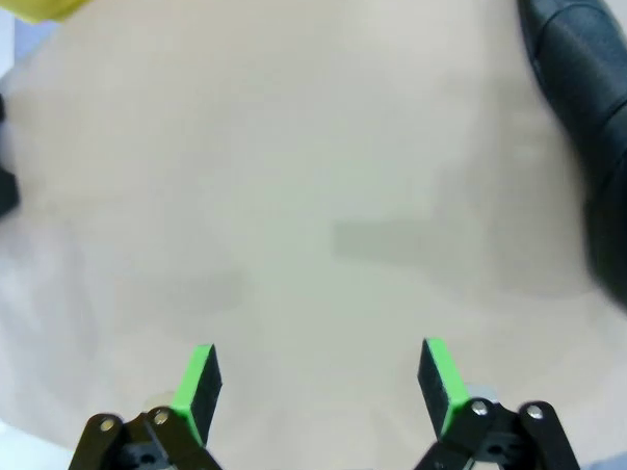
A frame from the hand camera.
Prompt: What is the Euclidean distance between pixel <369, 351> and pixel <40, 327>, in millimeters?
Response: About 447 millimeters

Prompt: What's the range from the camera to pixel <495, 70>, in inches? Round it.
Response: About 9 inches

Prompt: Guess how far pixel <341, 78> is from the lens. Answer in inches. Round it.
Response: About 10 inches

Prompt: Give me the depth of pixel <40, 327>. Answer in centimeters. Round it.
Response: About 42 centimeters

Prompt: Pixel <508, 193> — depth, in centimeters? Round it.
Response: About 25 centimeters

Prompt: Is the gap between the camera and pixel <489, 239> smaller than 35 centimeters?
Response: Yes

